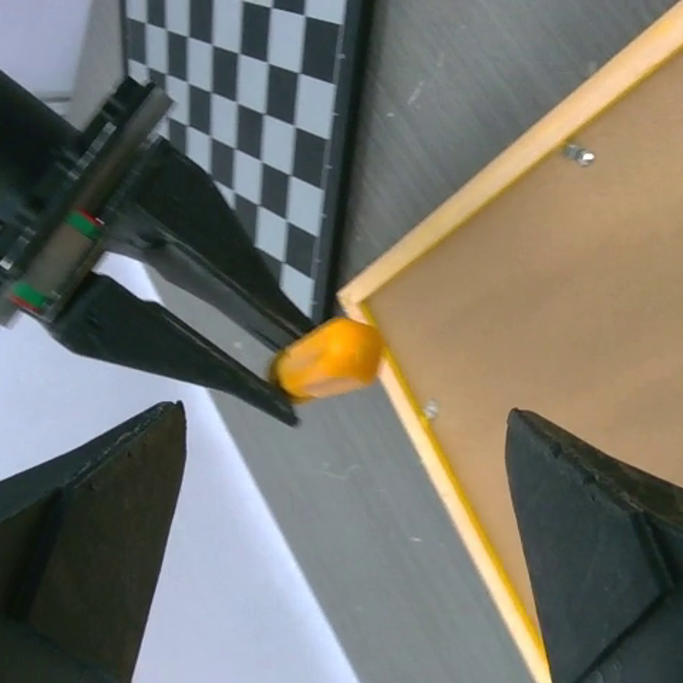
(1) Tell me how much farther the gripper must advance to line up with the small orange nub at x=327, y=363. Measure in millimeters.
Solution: 12 millimeters in the pointing direction.
